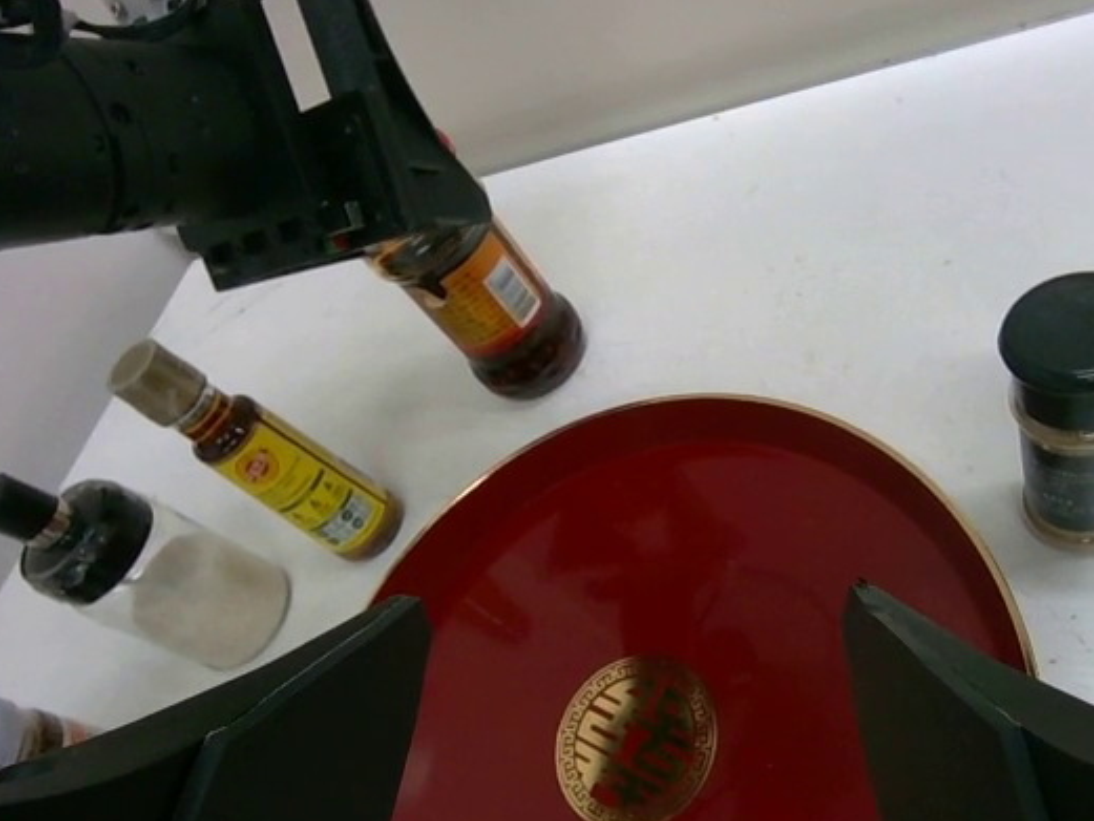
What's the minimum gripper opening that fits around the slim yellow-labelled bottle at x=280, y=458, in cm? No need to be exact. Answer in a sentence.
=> The true width of the slim yellow-labelled bottle at x=280, y=458 is 4 centimetres.
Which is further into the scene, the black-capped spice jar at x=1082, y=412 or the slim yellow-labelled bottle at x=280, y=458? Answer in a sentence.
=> Of the black-capped spice jar at x=1082, y=412 and the slim yellow-labelled bottle at x=280, y=458, the one sitting further away is the slim yellow-labelled bottle.
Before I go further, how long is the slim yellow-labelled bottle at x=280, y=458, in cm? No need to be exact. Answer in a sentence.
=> Along its longest axis, the slim yellow-labelled bottle at x=280, y=458 measures 15 centimetres.
